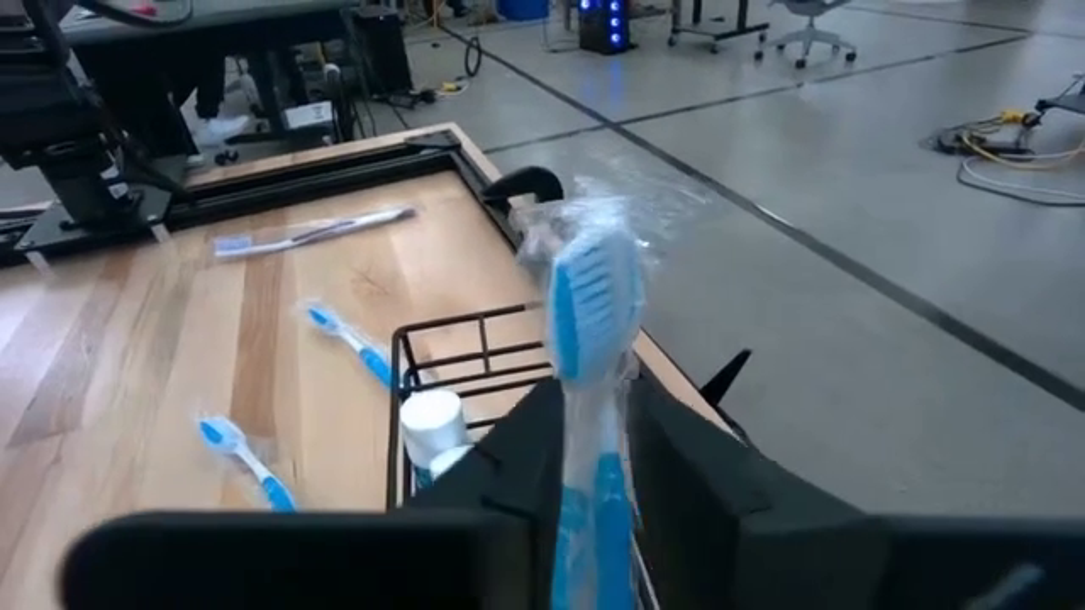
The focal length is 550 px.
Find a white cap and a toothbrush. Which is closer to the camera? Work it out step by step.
White cap: pixel (431, 412), depth ≈ 19.8 cm
Toothbrush: pixel (224, 438), depth ≈ 31.0 cm
Depths: 19.8 < 31.0
Answer: white cap
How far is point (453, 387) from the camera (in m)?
0.35
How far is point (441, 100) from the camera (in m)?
3.83
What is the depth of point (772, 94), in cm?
342.9
